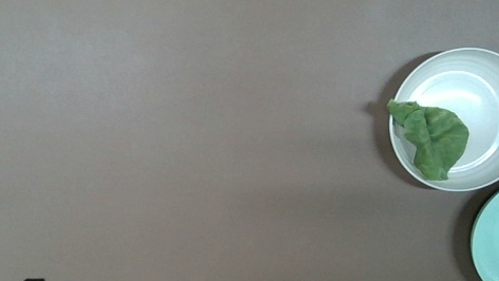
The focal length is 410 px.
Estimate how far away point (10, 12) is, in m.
0.587
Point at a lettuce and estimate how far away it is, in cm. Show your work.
Pixel: (439, 135)
Opposite edges: (413, 142), (460, 120)
Size in pixels = √((460 − 413)² + (142 − 120)²) = 52 px
Actual size ≈ 7.3 cm
Distance from the camera = focal length × actual size ÷ size in pixels = 410 × 7.3 ÷ 52 = 57.6 cm
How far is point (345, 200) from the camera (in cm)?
60.3
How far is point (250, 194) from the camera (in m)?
0.607
